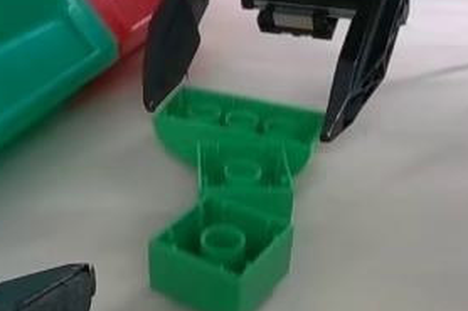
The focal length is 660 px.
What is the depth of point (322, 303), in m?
0.21
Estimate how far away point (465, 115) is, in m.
0.32
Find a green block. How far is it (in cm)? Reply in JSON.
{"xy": [223, 259], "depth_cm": 19.2}
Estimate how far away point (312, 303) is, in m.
0.21
